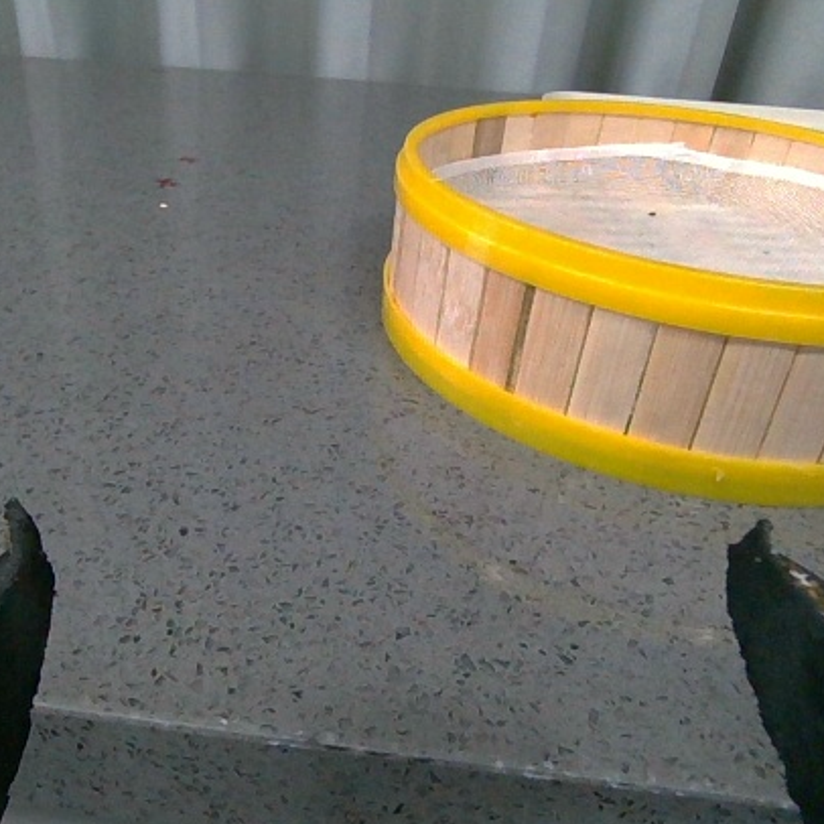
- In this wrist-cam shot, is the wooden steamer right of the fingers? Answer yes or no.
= Yes.
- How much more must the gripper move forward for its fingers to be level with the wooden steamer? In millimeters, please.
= 115
